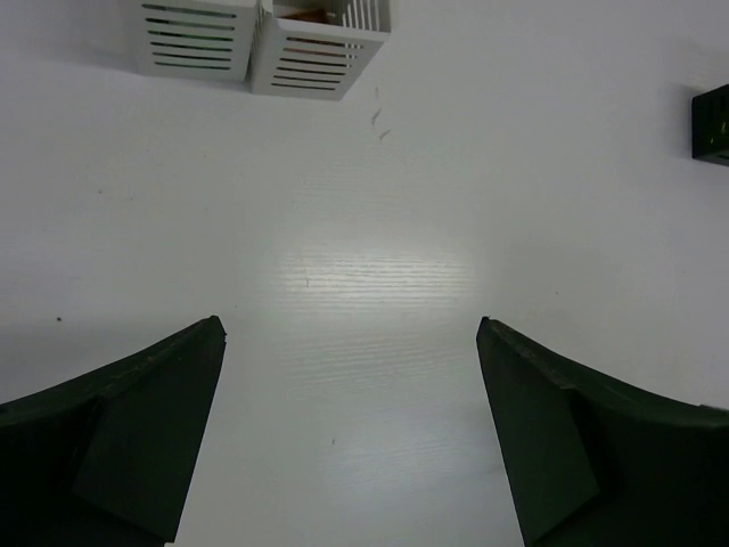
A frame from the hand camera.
Tell me the distance between point [43, 384] and point [319, 496]. (in metres)

Measured point to point, point [43, 384] and point [319, 496] are 0.212 m apart.

From point [87, 106], how far is point [161, 402]? (in metres)

distance from point [87, 106] to point [161, 402] is roughly 0.289 m

How far from the camera would you say point [161, 402] is? (in metres)

The distance from the camera to point [161, 402] is 0.106 m.

need distance point [131, 304] to point [97, 243]
(in metres)

The distance from point [131, 304] to point [97, 243] is 0.048 m.

I'm trying to figure out how much farther back point [329, 150] is than point [131, 304]. Any idea? (in metres)

The difference in camera distance, point [329, 150] minus point [131, 304], is 0.058 m.

Is point [97, 243] nearer to the camera than point [319, 496], or the other way round?

Of point [319, 496] and point [97, 243], the one in front from the camera's view is point [97, 243].

Give me the depth of point [43, 384]. (in metres)

Relative to the camera, point [43, 384] sits at a depth of 0.291 m.

At what distance from the camera does point [87, 106] appear? (in metres)

Measured from the camera, point [87, 106] is 0.307 m away.

